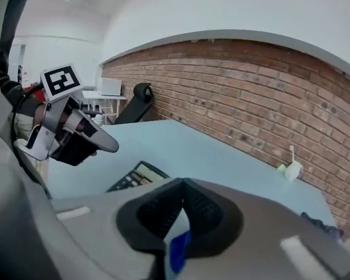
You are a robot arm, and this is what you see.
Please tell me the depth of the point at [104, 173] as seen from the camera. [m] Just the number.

0.293

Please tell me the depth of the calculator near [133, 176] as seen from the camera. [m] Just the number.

0.263

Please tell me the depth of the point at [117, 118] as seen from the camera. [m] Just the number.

1.133

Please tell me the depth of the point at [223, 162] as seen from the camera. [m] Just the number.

0.464

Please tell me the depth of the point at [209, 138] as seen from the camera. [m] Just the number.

0.686

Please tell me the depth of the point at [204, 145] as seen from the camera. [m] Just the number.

0.589

